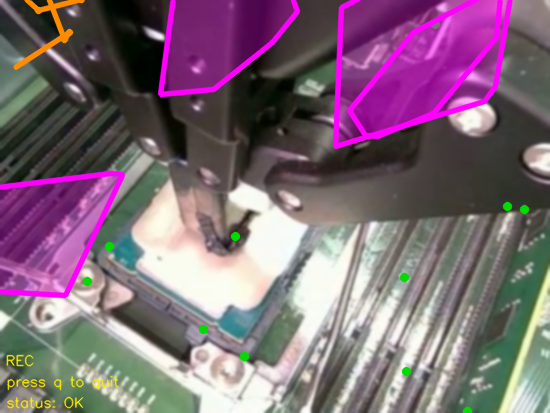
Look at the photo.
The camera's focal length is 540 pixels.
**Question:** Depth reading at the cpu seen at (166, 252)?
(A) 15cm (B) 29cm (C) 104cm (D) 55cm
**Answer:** A

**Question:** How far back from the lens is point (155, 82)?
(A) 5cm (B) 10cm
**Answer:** B

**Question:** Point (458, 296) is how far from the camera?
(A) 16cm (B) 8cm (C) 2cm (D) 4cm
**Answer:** A

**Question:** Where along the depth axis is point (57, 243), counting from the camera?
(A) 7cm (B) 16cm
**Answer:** B

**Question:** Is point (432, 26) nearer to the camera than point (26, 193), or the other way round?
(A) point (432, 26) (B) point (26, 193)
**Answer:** B

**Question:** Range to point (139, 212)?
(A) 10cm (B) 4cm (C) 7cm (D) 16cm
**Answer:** D

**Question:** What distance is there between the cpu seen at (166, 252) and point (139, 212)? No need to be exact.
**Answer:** 2cm

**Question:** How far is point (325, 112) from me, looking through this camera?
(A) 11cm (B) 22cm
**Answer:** A

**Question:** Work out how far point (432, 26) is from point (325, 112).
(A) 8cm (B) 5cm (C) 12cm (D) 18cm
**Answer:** C

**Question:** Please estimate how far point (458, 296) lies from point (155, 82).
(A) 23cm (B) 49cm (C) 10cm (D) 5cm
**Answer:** C

